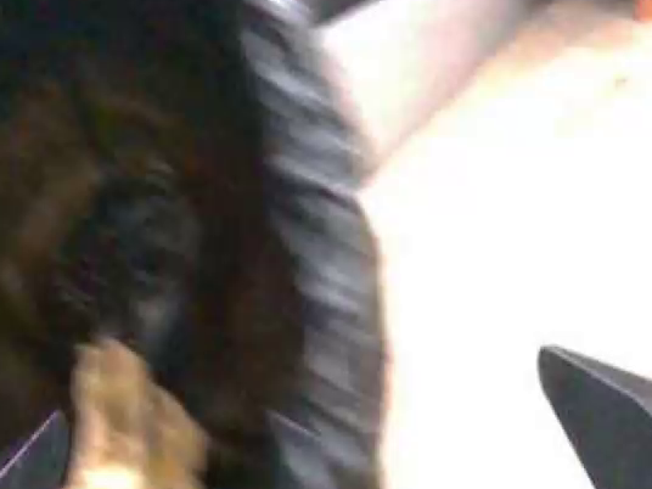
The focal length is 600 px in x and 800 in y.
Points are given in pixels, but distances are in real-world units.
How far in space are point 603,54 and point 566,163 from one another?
278 millimetres

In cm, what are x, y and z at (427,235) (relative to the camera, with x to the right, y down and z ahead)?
(12.9, -0.7, 79.4)

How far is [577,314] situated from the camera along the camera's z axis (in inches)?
25.28

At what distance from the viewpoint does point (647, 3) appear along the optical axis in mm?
1107

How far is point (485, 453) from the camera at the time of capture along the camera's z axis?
529mm

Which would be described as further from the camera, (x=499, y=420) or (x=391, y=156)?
(x=391, y=156)

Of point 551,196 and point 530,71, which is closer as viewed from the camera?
point 551,196

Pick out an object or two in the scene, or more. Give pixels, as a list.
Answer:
- bin (318, 352)

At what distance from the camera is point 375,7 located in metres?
0.81

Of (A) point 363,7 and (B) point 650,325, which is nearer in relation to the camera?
(B) point 650,325

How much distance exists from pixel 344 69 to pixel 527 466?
44.2cm

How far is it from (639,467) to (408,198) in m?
0.78

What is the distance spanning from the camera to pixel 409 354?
64.1cm

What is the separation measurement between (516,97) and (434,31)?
0.18 m

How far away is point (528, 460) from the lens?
515mm

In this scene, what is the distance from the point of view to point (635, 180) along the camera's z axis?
0.81 meters

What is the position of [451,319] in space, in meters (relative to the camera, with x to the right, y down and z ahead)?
(0.137, 0.063, 0.674)

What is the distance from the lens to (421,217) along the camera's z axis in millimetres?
826
